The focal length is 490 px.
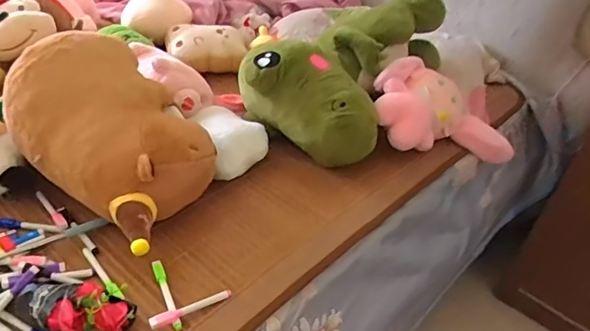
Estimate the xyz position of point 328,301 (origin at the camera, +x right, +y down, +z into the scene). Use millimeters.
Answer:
(50, 204, 733)

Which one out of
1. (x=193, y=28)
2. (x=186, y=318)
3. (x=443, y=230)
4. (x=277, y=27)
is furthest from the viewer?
(x=277, y=27)

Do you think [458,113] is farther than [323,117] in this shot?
Yes

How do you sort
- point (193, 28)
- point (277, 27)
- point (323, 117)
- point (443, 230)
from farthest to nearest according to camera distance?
point (277, 27) > point (193, 28) > point (443, 230) > point (323, 117)

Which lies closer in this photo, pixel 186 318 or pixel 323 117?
pixel 186 318

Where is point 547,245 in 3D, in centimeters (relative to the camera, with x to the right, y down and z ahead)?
(59.2, 19.1, 119.0)

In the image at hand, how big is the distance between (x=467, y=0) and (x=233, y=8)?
1.874ft

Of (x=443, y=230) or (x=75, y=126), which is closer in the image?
(x=75, y=126)

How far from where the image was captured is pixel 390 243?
0.854 m

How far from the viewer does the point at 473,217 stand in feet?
3.366

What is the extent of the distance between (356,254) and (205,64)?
0.564 m

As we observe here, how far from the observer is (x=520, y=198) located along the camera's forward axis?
1172mm

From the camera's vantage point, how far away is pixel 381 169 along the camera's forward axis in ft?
2.972

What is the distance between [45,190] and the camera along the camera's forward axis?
0.750 meters

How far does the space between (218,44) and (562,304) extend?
40.90 inches

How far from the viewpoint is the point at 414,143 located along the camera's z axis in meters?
0.946

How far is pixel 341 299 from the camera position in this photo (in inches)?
29.91

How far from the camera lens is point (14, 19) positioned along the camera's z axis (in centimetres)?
93.4

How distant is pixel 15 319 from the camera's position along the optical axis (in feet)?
1.900

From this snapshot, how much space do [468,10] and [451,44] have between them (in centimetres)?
8.3

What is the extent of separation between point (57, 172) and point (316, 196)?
15.88 inches

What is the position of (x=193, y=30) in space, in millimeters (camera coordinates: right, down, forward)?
(-233, -308, 1125)

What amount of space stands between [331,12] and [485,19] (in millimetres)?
372
